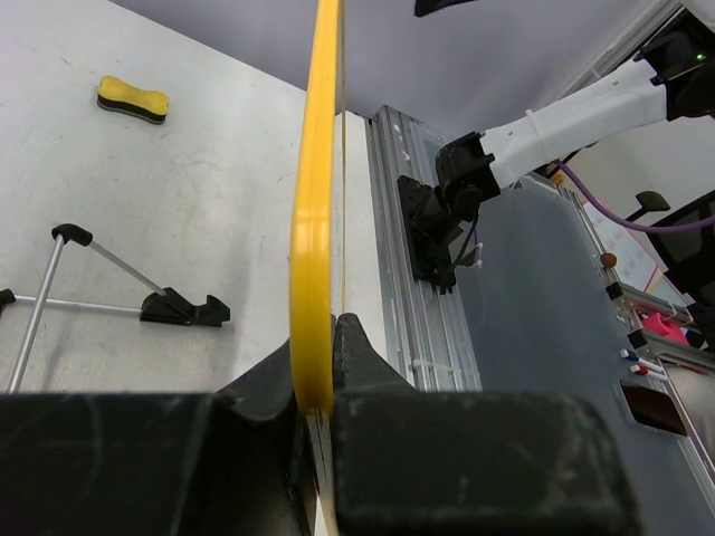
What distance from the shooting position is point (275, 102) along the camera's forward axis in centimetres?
65.5

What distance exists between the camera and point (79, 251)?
0.382 meters

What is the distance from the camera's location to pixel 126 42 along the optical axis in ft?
1.852

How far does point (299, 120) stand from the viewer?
2.167 feet

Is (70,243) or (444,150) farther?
(444,150)

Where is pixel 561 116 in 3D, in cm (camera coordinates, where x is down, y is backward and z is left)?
(-17.7, -49.5, -24.1)

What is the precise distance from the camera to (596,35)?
2.377 ft

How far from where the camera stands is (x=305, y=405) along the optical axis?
0.243ft

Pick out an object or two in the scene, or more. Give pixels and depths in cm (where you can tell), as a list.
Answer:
- black wire stand (168,307)
- yellow sponge eraser (132,97): 49.1 cm

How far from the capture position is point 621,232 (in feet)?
4.088

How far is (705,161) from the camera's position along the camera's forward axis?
2.071 m

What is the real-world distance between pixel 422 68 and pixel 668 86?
0.406m

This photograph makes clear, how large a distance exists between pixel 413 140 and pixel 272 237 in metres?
0.419

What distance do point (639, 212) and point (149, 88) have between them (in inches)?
61.43

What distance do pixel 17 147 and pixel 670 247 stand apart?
1.958m

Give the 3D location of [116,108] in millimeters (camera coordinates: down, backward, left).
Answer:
(-183, -487, 260)

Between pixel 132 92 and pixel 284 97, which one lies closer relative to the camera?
pixel 132 92
